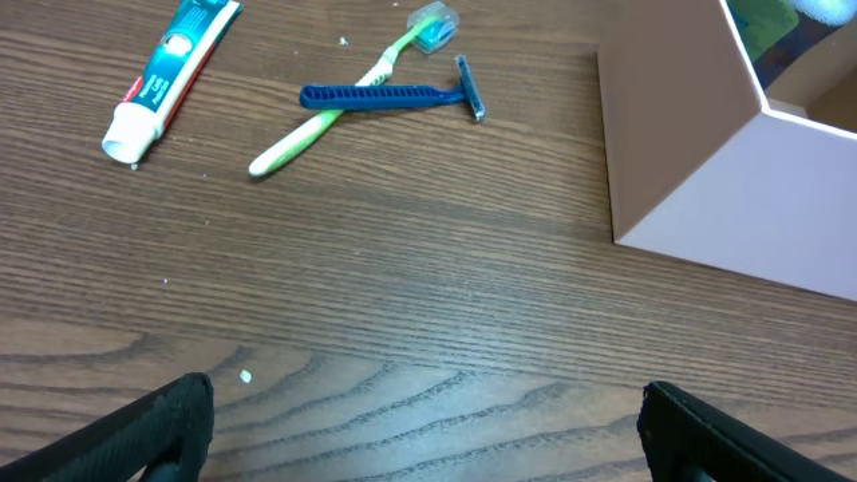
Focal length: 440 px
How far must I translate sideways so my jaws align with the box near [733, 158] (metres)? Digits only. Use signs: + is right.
0.127
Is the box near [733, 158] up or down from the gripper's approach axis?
up
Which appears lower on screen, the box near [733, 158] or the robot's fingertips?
the robot's fingertips
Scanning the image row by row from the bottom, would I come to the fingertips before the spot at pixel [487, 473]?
no
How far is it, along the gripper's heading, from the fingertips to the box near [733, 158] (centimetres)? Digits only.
10.6
